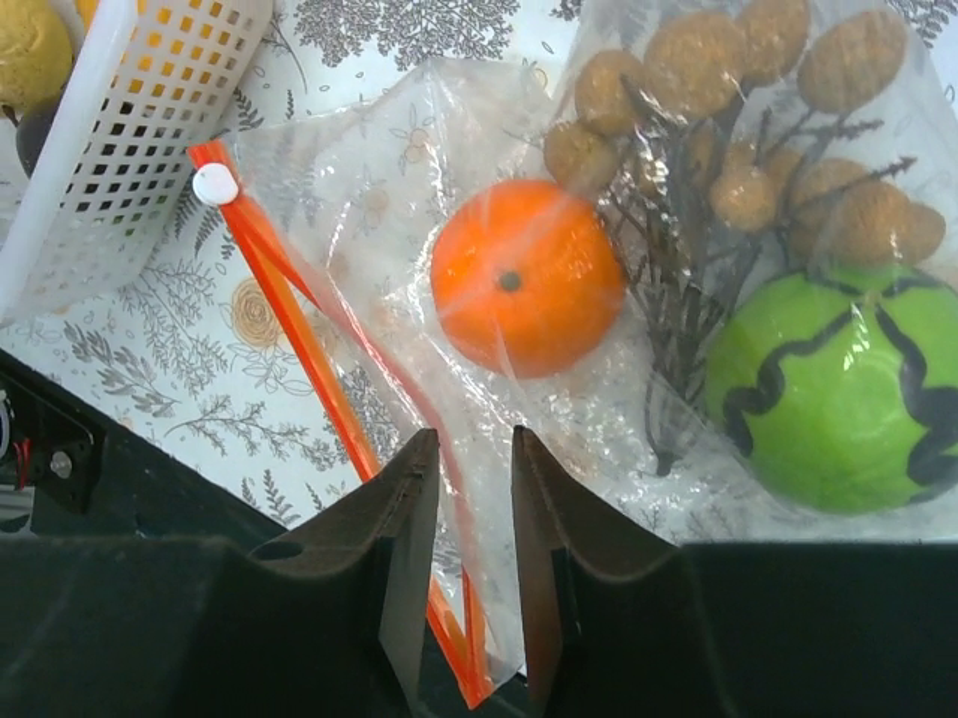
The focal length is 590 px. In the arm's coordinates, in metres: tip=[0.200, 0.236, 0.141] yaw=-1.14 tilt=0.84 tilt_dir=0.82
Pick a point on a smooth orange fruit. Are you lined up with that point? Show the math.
Smooth orange fruit: pixel (524, 277)
Going straight down, the gripper lands at: (587, 379)
Offset right in the picture ~ -0.007 m
Offset up in the picture ~ 0.043 m
Picture right, in the arm's axes = (cos(yaw), sin(yaw)) = (cos(-1.14), sin(-1.14)) = (0.418, -0.909)
Picture up, in the arm's axes = (-sin(yaw), cos(yaw)) = (0.909, 0.418)
Move = offset right * picture right + offset up * picture up = -0.007 * (0.418, -0.909) + 0.043 * (0.909, 0.418) = (0.036, 0.024) m
Goal = tip + move = (0.200, 0.236) + (0.036, 0.024) = (0.236, 0.260) m
Distance to move = sqrt(0.036**2 + 0.024**2) = 0.043 m
Lined up (within 0.02 m)? 0.043 >= 0.02, so no
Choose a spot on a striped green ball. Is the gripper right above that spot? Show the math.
Striped green ball: pixel (838, 389)
Going straight down, the gripper lands at: (587, 379)
Offset right in the picture ~ 0.086 m
Offset up in the picture ~ 0.011 m
Picture right, in the arm's axes = (cos(yaw), sin(yaw)) = (cos(-1.14), sin(-1.14)) = (0.418, -0.909)
Picture up, in the arm's axes = (-sin(yaw), cos(yaw)) = (0.909, 0.418)
Move = offset right * picture right + offset up * picture up = 0.086 * (0.418, -0.909) + 0.011 * (0.909, 0.418) = (0.046, -0.074) m
Goal = tip + move = (0.200, 0.236) + (0.046, -0.074) = (0.246, 0.162) m
Distance to move = sqrt(0.046**2 + (-0.074)**2) = 0.087 m
Lined up (within 0.02 m)? 0.087 >= 0.02, so no
